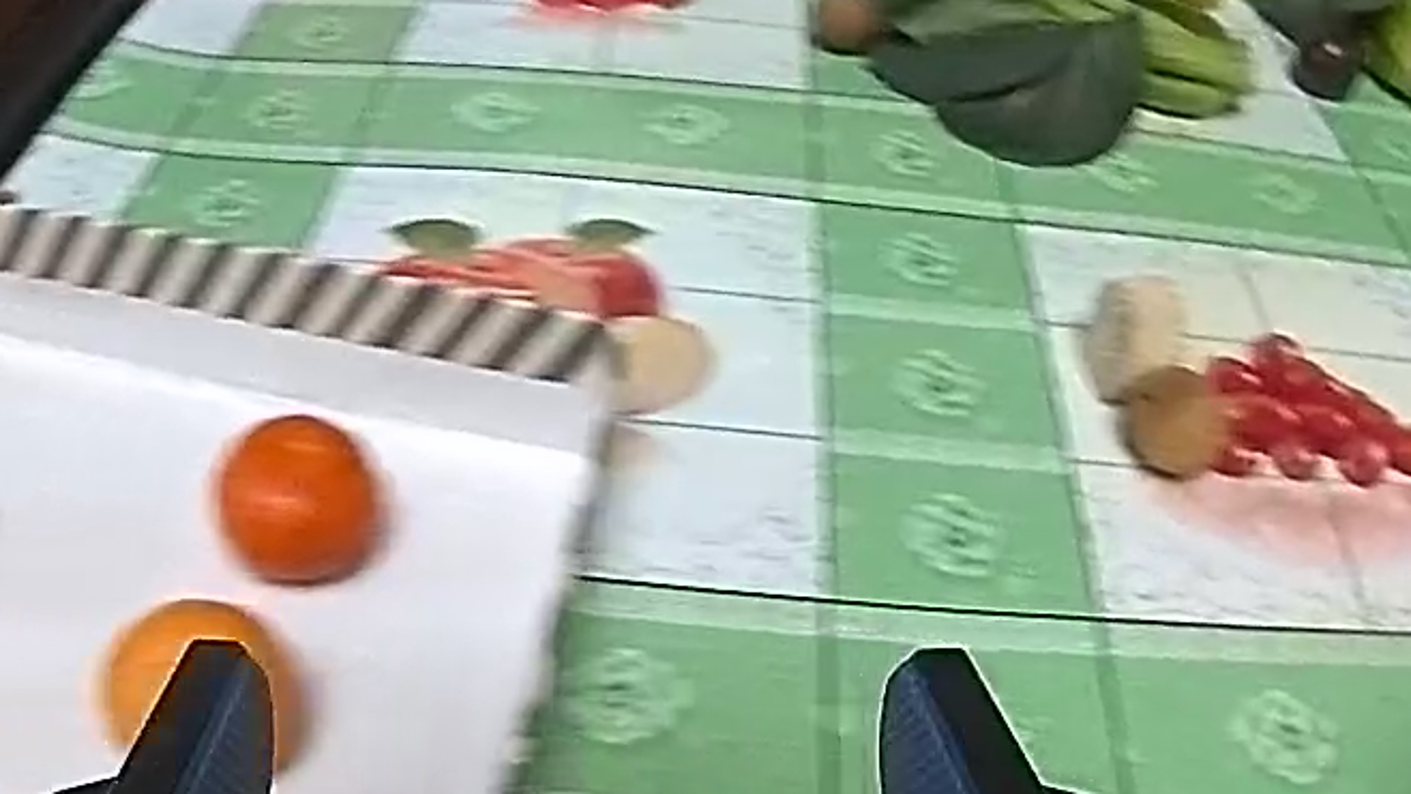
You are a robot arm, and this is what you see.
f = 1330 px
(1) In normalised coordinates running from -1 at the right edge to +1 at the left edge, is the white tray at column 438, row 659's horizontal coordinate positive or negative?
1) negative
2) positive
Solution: 2) positive
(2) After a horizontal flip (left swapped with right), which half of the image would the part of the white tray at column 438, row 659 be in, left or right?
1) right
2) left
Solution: 1) right
